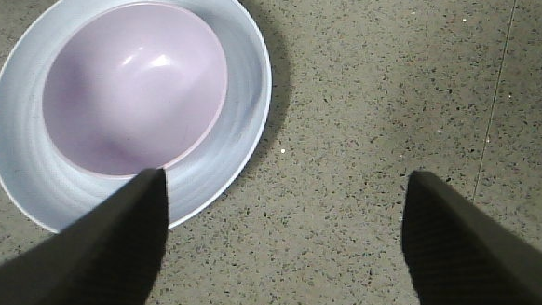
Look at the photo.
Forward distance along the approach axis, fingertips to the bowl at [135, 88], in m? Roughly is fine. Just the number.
0.26
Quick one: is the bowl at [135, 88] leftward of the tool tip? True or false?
True.
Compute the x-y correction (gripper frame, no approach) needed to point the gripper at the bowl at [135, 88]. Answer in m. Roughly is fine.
left 0.13 / down 0.07
